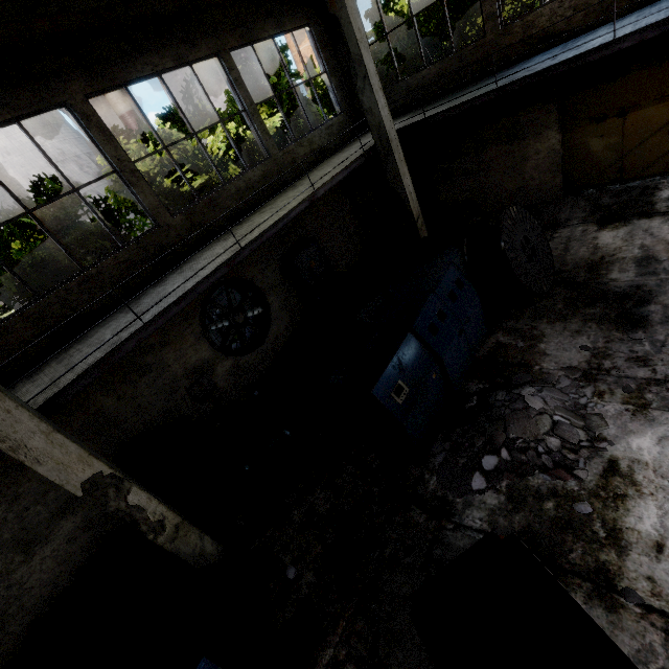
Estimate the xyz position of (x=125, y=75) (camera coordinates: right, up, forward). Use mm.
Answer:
(-4440, 5508, 7121)

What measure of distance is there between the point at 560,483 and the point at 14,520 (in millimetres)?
9425

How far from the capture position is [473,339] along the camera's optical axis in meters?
7.18

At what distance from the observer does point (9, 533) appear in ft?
20.4

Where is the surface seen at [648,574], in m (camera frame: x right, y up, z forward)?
(3.52, -2.69, 3.75)

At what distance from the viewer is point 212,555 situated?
596 cm

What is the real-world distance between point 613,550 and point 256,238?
7.27m

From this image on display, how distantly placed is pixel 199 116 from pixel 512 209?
1311 centimetres

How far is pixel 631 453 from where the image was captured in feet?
15.4

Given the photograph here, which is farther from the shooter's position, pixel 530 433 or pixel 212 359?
pixel 212 359

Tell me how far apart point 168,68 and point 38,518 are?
10038mm

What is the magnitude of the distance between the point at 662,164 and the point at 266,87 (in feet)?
59.7

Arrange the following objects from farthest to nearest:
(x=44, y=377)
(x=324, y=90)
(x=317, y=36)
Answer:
(x=324, y=90), (x=317, y=36), (x=44, y=377)

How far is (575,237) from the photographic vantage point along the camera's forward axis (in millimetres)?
8930

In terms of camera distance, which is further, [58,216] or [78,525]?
[58,216]

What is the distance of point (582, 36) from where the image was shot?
812 centimetres

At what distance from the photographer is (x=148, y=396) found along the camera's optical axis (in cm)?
783

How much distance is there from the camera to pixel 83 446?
4.54 m

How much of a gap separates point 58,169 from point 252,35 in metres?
6.55

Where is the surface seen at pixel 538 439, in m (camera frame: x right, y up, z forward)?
(3.10, -1.60, 5.08)

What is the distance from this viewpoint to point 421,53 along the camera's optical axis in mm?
10289

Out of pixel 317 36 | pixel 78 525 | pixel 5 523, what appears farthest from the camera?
pixel 317 36

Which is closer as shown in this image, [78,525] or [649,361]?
[649,361]
